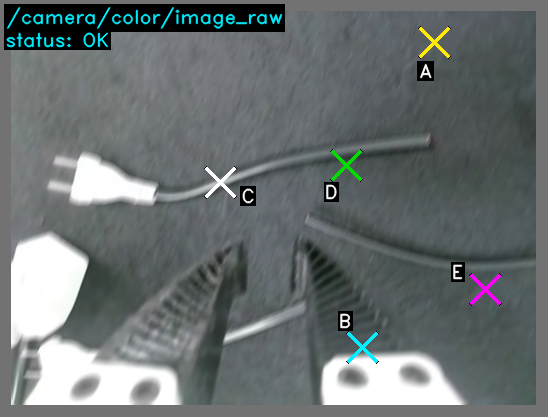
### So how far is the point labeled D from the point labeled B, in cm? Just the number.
9.1

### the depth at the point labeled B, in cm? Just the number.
8.5

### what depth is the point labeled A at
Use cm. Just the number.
14.7

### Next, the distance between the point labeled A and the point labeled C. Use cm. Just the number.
10.6

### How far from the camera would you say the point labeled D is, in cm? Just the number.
16.1

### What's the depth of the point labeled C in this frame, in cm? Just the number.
17.4

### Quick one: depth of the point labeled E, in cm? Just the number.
15.5

